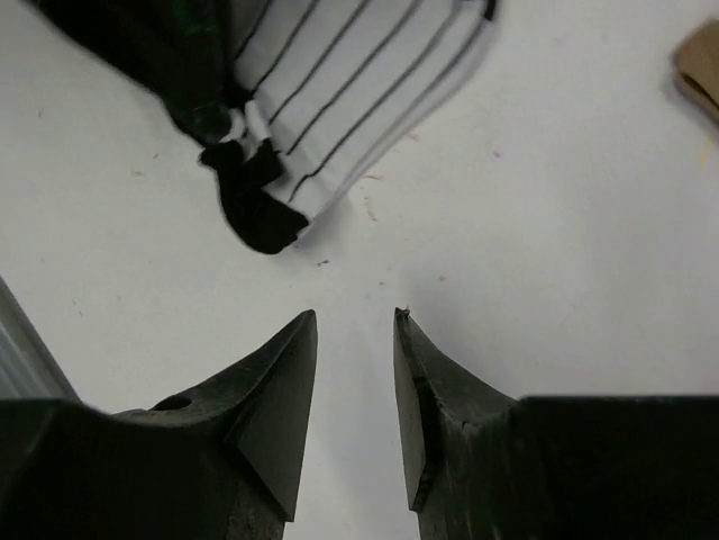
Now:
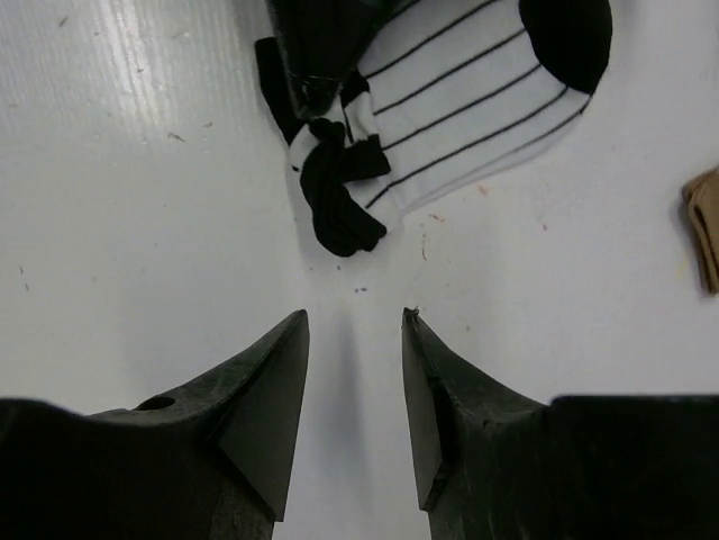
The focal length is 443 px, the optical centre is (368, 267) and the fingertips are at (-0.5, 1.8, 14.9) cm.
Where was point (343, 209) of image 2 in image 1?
[256, 218]
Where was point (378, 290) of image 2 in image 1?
[338, 260]
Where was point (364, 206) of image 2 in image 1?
[287, 201]
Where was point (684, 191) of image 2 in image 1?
[675, 59]
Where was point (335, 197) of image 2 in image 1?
[243, 210]
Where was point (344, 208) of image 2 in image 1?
[257, 216]
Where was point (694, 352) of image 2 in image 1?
out of view
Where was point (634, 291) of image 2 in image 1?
[639, 195]
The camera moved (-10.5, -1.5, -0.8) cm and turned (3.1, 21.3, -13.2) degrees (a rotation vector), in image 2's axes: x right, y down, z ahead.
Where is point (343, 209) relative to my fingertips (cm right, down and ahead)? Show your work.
Same point in image 1: (256, 218)
Lens distortion: small
With the camera's turn undone = (256, 218) rotated by (-3.1, -21.3, 13.2) degrees = (71, 186)
Shift in x = 71 - 343 = -272 px
Pixels from centre = 71 - 368 = -297 px
Depth = (focal length · move right - pixels from centre · move ahead) / shift = (443 · (-10.5) - (-297) · (-0.8)) / (-272) = (-4651.5 - 237.6) / (-272) = -4889.1 / (-272) = 18.0 cm
Right of the camera = (x - centre x) · depth / focal length = (343 - 368) · 18.0 / 443 = -1.0 cm
Down from the camera = (y - centre y) · depth / focal length = (209 - 267) · 18.0 / 443 = -2.4 cm
From the fingertips = (right, down, depth) - fingertips = (-1.0, -2.4, 18.0) - (-0.5, 1.8, 14.9) = (-0.5, -4.2, 3.1) cm
Is that point where the fingertips would close? no
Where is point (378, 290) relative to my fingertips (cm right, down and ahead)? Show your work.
Same point in image 1: (338, 260)
Lens distortion: small
With the camera's turn undone = (338, 260) rotated by (-3.1, -21.3, 13.2) degrees = (161, 257)
Shift in x = 161 - 378 = -217 px
Pixels from centre = 161 - 368 = -207 px
Depth = (focal length · move right - pixels from centre · move ahead) / shift = (443 · (-10.5) - (-207) · (-0.8)) / (-217) = (-4651.5 - 165.6) / (-217) = -4817.1 / (-217) = 22.2 cm
Right of the camera = (x - centre x) · depth / focal length = (378 - 368) · 22.2 / 443 = 0.5 cm
Down from the camera = (y - centre y) · depth / focal length = (290 - 267) · 22.2 / 443 = 1.2 cm
From the fingertips = (right, down, depth) - fingertips = (0.5, 1.2, 22.2) - (-0.5, 1.8, 14.9) = (1.0, -0.6, 7.3) cm
Is that point where the fingertips would close? no
